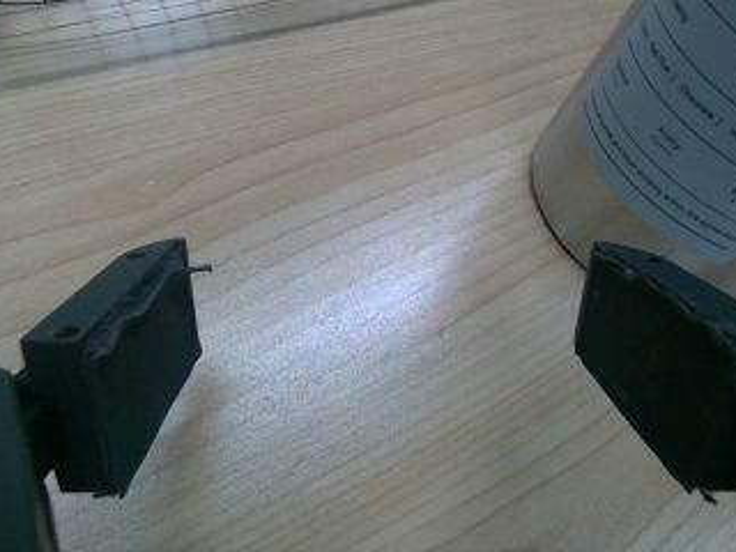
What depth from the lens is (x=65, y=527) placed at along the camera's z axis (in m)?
0.112

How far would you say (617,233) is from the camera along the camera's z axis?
147 millimetres

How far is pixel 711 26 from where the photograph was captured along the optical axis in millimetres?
110

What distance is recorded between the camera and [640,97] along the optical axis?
0.129m

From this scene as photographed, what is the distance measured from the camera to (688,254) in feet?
0.447
